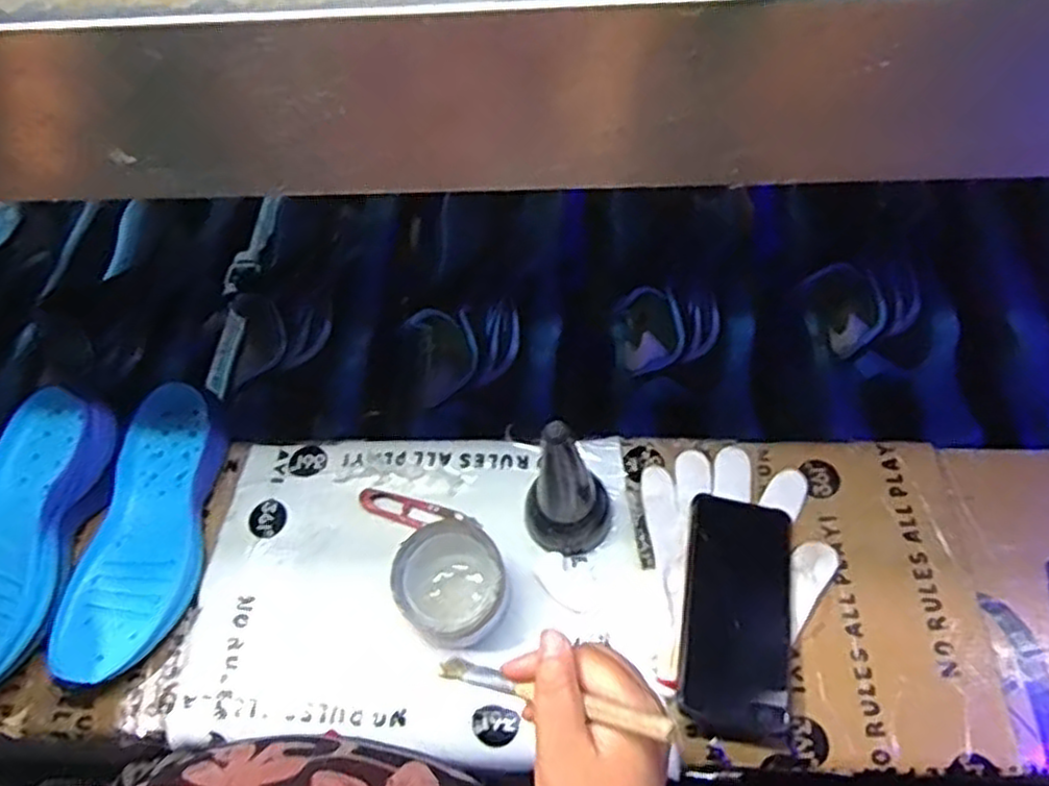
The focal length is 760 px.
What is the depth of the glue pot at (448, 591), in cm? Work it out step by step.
Edge pixels: (452, 517), (452, 650)
True size ≈ 10.0 cm
Apparent size = 650 - 517 = 133 px
Depth = focal length · true size / apparent size = 760 · 10.0 / 133 = 57.1 cm
